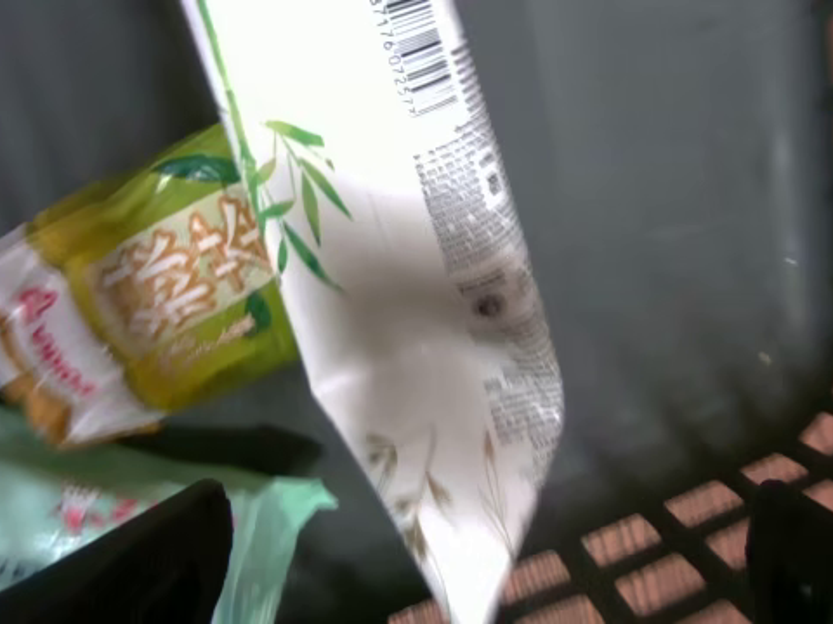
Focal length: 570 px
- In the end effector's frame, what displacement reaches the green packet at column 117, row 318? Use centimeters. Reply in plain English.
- The displacement from the fingertips to the green packet at column 117, row 318 in the end-effector frame is 8.8 cm to the left, 1.1 cm up and 5.1 cm forward.
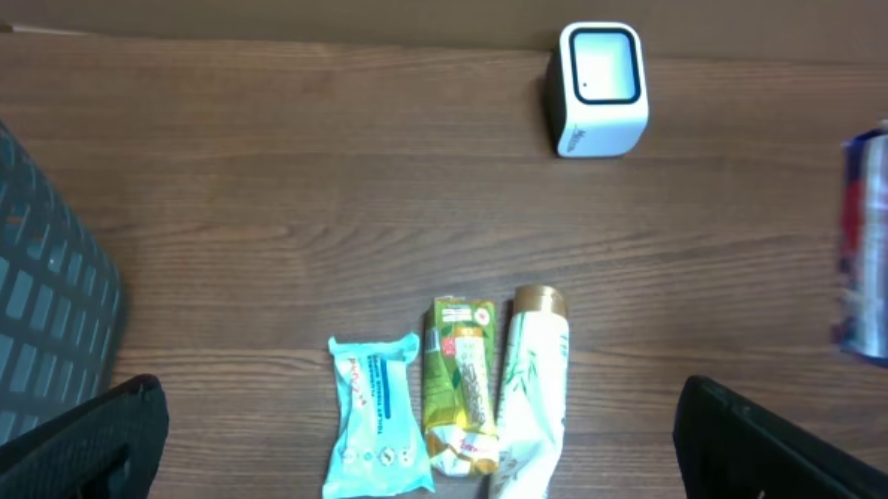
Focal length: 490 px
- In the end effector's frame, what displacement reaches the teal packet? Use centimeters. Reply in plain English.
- The displacement from the fingertips to the teal packet in the end-effector frame is 2.6 cm to the left, 25.0 cm down and 17.9 cm forward.
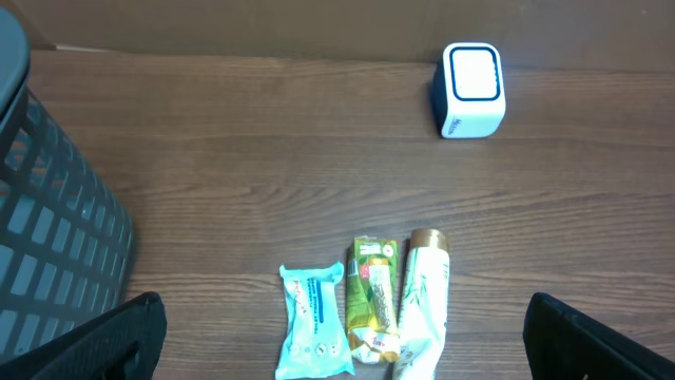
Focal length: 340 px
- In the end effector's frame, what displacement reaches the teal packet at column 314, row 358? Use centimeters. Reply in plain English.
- The displacement from the fingertips to the teal packet at column 314, row 358 in the end-effector frame is 2.6 cm to the left, 25.0 cm down and 17.9 cm forward.
